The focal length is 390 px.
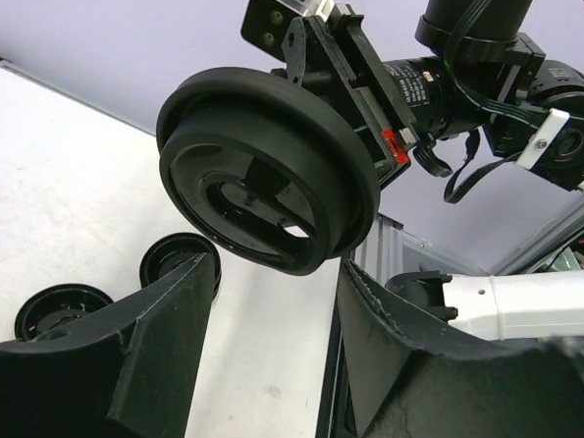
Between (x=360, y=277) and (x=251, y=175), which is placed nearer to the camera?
(x=360, y=277)

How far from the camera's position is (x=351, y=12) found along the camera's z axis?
21.5 cm

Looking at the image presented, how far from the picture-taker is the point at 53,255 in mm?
431

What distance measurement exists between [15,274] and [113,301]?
0.11 meters

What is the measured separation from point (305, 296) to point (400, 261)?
21.9 centimetres

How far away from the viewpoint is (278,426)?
15.71 inches

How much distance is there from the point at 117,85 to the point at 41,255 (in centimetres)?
35.4

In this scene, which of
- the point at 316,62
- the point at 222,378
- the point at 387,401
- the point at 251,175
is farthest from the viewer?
the point at 222,378

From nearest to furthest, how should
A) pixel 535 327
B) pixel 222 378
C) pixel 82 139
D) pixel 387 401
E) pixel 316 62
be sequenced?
pixel 387 401 < pixel 316 62 < pixel 535 327 < pixel 222 378 < pixel 82 139

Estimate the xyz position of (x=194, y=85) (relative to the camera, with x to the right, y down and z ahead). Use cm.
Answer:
(-3.2, -4.3, 12.6)

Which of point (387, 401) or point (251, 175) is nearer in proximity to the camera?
point (387, 401)

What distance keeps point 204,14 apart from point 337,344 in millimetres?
499

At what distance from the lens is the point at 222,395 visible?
15.71 inches

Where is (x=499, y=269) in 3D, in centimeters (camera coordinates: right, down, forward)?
(39.9, 9.8, 74.3)

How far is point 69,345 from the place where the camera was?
0.06 m

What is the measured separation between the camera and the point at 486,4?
20.3 cm

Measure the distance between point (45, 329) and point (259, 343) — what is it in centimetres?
22.4

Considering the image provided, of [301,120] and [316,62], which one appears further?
[316,62]

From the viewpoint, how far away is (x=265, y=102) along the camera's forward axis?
0.391 feet

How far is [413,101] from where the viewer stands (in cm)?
22.7

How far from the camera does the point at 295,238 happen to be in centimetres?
16.2

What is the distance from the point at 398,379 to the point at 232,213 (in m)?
0.11

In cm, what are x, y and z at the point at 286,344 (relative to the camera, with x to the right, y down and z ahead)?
(-0.7, 15.2, 46.9)
